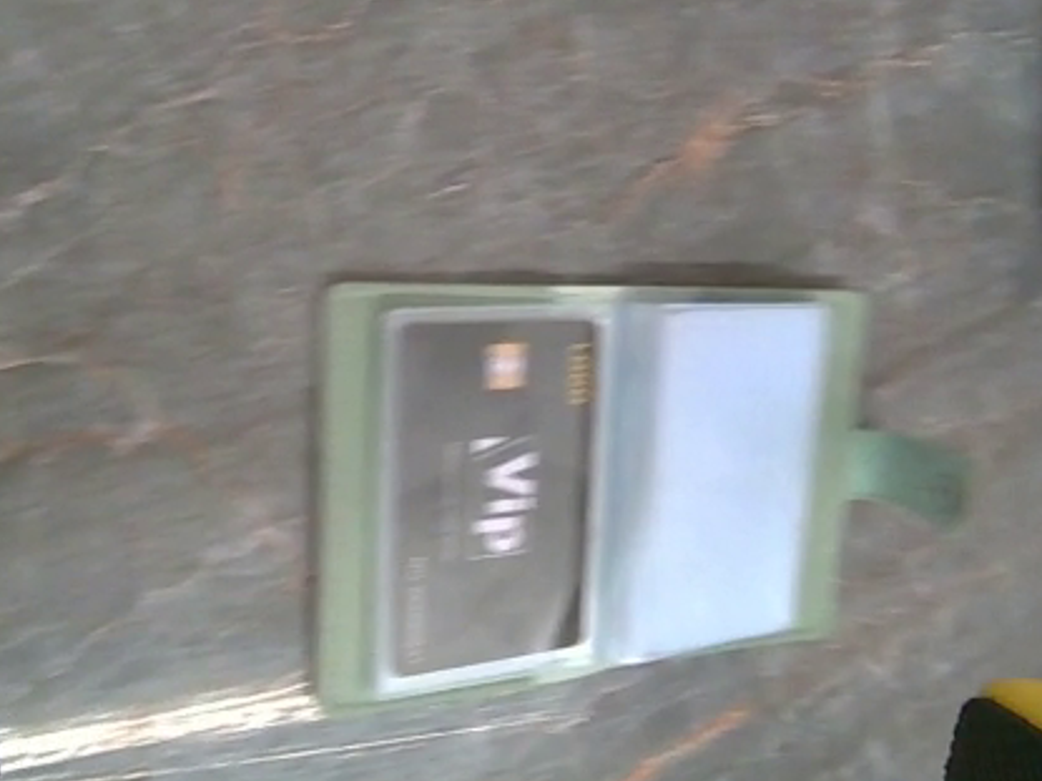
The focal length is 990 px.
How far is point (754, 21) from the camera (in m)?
0.259
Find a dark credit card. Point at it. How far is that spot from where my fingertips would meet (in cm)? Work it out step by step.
Where the fingertips would meet: pixel (469, 724), depth ≈ 9.4 cm
Dark credit card: pixel (488, 450), depth ≈ 23.8 cm
Ahead = object depth − fingertip depth = 23.8 − 9.4 = 14.4 cm
Right of the fingertips ≈ 0.6 cm
Down from the fingertips ≈ -1.3 cm
Total distance = √(ahead² + right² + down²) = √(14.4² + 0.6² + (-1.3)²) = 14.5 cm
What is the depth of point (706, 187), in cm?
26.1
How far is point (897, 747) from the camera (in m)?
0.326
